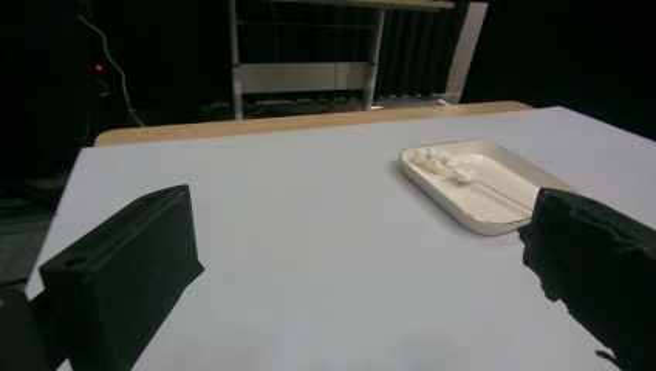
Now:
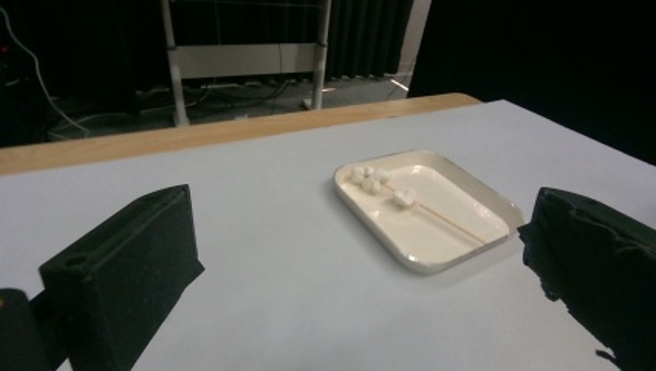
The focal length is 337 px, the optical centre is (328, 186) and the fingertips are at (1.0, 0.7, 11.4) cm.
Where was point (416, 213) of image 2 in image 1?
[475, 190]
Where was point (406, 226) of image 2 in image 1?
[466, 198]
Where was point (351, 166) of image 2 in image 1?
[414, 149]
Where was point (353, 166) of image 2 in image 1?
[416, 148]
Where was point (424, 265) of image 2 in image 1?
[488, 223]
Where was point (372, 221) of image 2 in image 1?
[437, 190]
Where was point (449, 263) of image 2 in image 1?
[509, 226]
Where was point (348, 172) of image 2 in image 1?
[411, 154]
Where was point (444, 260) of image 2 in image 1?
[506, 221]
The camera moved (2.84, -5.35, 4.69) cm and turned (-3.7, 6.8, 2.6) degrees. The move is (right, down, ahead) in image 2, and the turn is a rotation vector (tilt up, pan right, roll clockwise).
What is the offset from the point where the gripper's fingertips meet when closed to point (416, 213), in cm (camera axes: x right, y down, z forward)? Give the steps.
Same point in image 1: (475, 190)
Lens distortion: small
Without the rotation = (475, 190) rotated by (3.7, -6.8, -2.6) degrees = (429, 163)
Disparity in y = 163 - 213 = -50 px
Pixels from centre = 163 - 186 = -23 px
Depth = (focal length * move down - pixels from centre * move ahead) / disparity = (337 * (-5.35) - (-23) * 4.69) / (-50) = (-1802.95 - (-107.87)) / (-50) = -1695.08 / (-50) = 33.9 cm
Right of the camera = (x - centre x) * depth / focal length = (416 - 328) * 33.9 / 337 = 8.9 cm
Down from the camera = (y - centre y) * depth / focal length = (213 - 186) * 33.9 / 337 = 2.7 cm
Offset = (right, down, depth) - fingertips = (8.9, 2.7, 33.9) - (1.0, 0.7, 11.4) = (7.9, 2.0, 22.5) cm
Would closing now pinch that exact spot? no
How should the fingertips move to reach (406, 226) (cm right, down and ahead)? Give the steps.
Same point in image 1: (466, 198)
Lens distortion: small
Without the rotation = (466, 198) rotated by (3.7, -6.8, -2.6) degrees = (421, 171)
Disparity in y = 171 - 226 = -55 px
Pixels from centre = 171 - 186 = -15 px
Depth = (focal length * move down - pixels from centre * move ahead) / disparity = (337 * (-5.35) - (-15) * 4.69) / (-55) = (-1802.95 - (-70.35)) / (-55) = -1732.6 / (-55) = 31.5 cm
Right of the camera = (x - centre x) * depth / focal length = (406 - 328) * 31.5 / 337 = 7.3 cm
Down from the camera = (y - centre y) * depth / focal length = (226 - 186) * 31.5 / 337 = 3.7 cm
Offset = (right, down, depth) - fingertips = (7.3, 3.7, 31.5) - (1.0, 0.7, 11.4) = (6.3, 3.0, 20.1) cm
Would closing now pinch that exact spot? no
